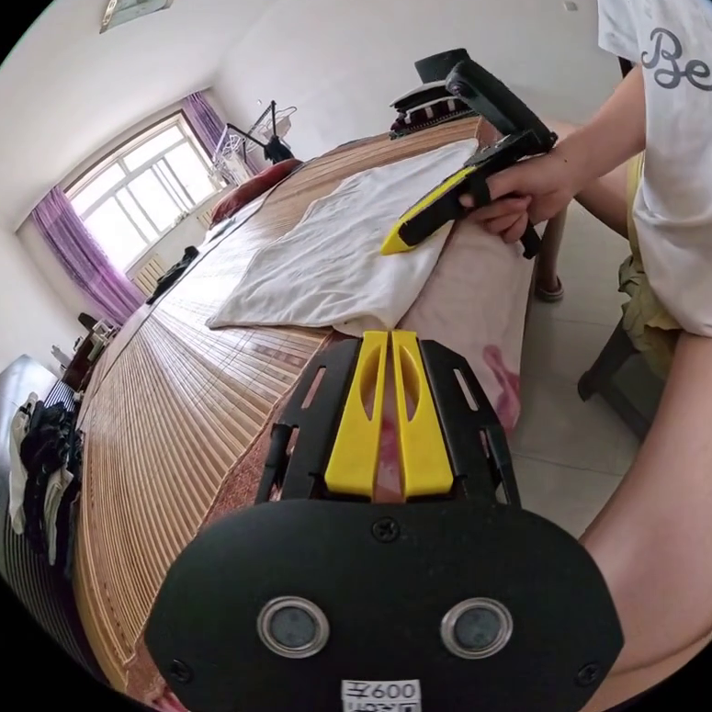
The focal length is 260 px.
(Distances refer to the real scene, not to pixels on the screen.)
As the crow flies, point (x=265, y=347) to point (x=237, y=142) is 3.591 meters.
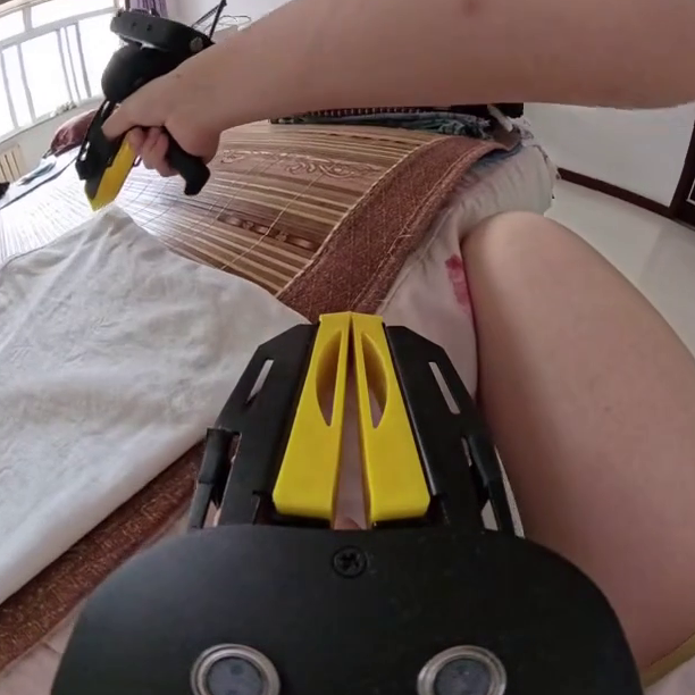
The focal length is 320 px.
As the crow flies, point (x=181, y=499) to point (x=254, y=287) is 0.149 meters.
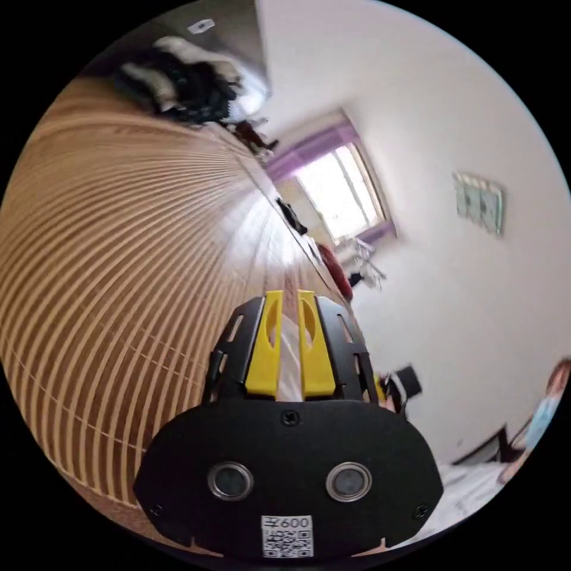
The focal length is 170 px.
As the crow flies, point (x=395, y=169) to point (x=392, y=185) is 0.492 meters.
